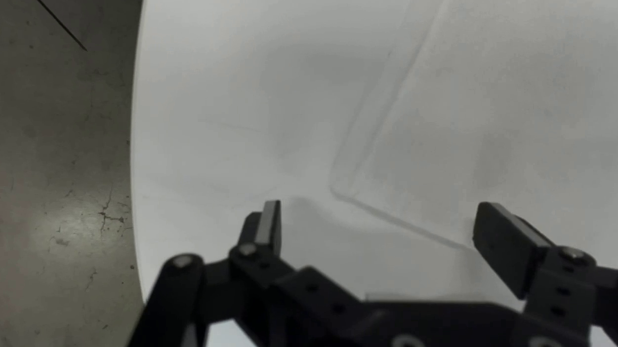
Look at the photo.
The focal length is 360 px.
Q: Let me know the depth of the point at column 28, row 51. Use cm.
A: 93.8 cm
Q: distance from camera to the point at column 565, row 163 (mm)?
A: 168 mm
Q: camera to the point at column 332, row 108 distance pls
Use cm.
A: 17.4 cm
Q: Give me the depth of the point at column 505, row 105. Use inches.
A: 6.5 in
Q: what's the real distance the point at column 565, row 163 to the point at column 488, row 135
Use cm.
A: 3.7 cm
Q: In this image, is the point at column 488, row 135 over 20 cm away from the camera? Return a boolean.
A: false
